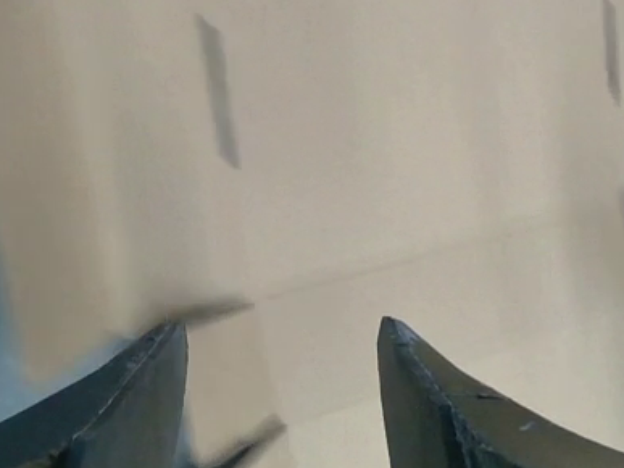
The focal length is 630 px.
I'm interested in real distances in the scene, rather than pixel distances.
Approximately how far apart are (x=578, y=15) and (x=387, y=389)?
32.2cm

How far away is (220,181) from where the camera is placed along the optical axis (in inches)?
10.80

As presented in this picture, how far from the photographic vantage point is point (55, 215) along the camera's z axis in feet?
0.792

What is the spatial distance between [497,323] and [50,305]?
24.0cm

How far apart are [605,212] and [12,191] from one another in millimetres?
340

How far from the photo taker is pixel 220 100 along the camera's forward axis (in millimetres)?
272

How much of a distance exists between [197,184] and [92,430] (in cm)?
19.5

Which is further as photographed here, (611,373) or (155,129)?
(611,373)

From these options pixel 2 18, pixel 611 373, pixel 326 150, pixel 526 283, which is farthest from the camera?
pixel 611 373

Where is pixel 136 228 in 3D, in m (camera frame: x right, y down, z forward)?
(-0.073, -0.002, 0.257)

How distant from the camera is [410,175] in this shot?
1.065 ft

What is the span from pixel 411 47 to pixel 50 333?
0.217 metres

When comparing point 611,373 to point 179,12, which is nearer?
point 179,12

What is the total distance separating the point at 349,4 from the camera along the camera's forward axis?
301mm

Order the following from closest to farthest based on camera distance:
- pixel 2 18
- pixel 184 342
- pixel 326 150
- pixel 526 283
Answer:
pixel 184 342 < pixel 2 18 < pixel 326 150 < pixel 526 283

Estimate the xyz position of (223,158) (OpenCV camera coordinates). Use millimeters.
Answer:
(-39, -33, 274)

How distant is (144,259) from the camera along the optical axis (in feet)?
0.852

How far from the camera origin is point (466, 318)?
1.147 ft

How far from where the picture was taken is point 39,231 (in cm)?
23.9

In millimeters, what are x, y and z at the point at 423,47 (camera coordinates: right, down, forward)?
(56, -94, 324)

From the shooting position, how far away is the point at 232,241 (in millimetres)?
279

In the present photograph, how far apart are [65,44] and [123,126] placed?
3.8cm

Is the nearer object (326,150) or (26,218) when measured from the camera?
(26,218)
